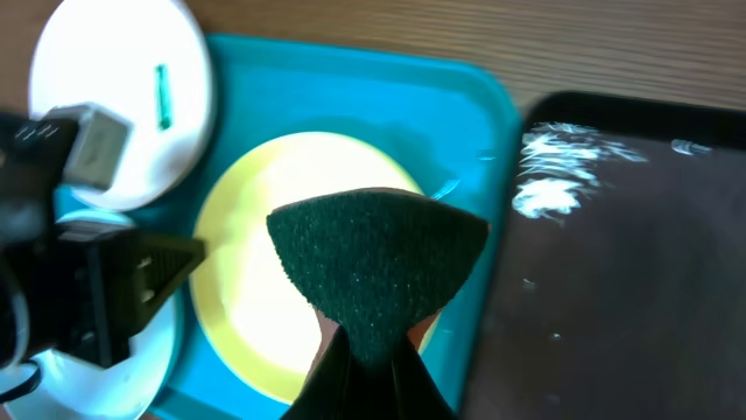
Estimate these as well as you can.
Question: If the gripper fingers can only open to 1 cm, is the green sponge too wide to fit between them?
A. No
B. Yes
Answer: B.

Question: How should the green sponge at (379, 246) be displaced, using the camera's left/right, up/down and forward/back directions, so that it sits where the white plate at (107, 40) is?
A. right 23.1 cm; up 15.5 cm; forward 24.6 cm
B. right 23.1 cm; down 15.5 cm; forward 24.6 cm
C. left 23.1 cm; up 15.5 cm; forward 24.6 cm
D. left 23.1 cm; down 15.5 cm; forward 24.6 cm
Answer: C.

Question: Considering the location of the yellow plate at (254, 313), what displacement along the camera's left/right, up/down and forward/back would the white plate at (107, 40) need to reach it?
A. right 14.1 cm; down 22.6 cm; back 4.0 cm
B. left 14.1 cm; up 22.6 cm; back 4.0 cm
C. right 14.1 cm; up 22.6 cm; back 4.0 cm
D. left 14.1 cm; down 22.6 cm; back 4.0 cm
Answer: A.

